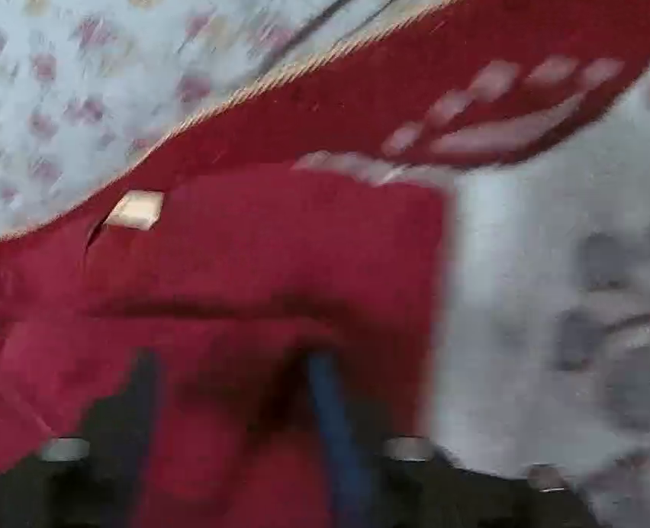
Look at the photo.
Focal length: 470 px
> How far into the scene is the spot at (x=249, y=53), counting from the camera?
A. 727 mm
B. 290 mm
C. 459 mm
B
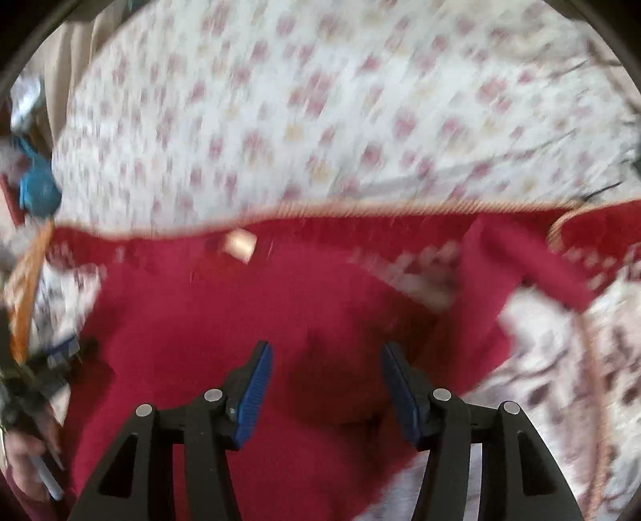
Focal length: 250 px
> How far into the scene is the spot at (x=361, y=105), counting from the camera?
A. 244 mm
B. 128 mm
A
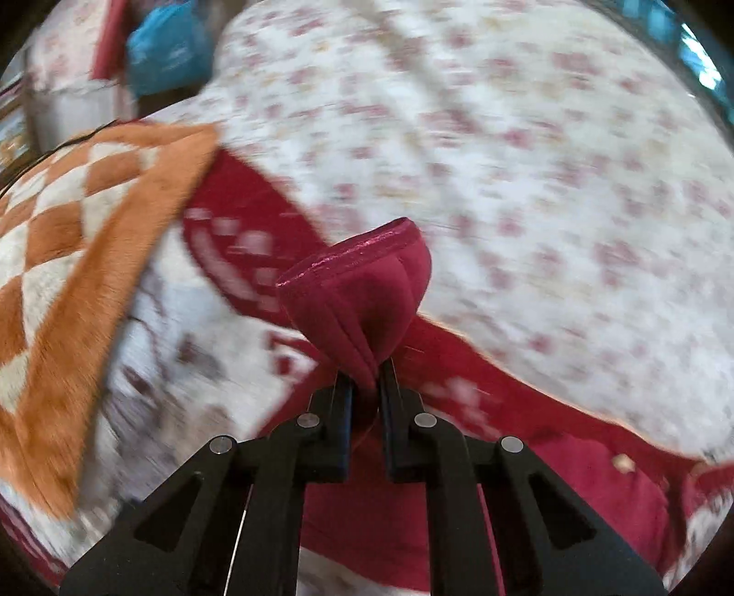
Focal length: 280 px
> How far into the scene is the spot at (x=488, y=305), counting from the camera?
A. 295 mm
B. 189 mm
A
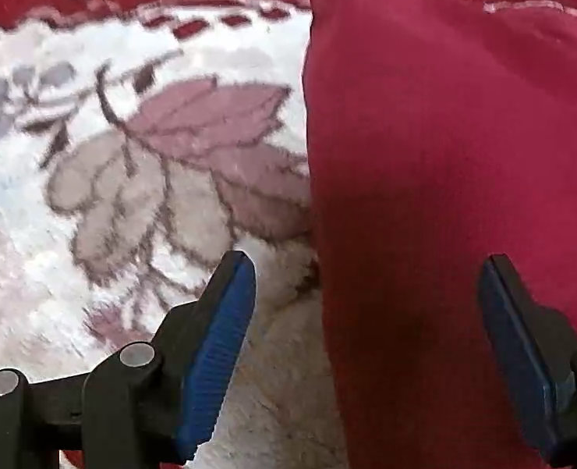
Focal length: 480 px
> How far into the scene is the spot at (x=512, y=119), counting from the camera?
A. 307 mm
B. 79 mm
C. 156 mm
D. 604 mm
C
